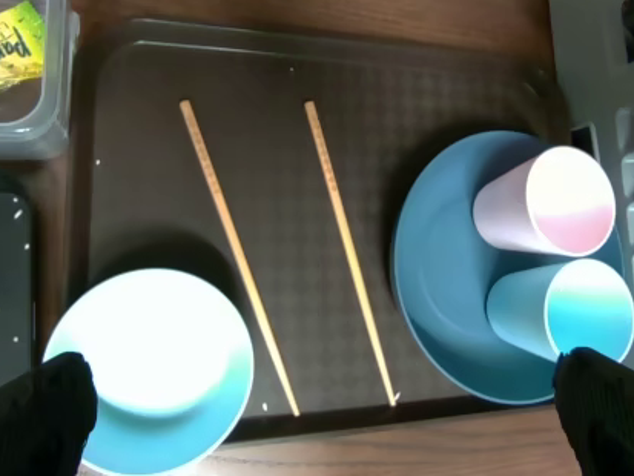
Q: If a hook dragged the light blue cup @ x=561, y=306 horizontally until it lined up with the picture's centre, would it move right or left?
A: Left.
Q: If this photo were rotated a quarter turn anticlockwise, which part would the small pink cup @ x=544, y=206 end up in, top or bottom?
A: Top.
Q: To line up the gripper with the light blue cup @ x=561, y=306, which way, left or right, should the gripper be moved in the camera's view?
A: Right.
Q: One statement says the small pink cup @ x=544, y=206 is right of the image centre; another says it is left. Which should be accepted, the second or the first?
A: The first.
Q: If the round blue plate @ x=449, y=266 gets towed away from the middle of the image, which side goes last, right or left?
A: Left.
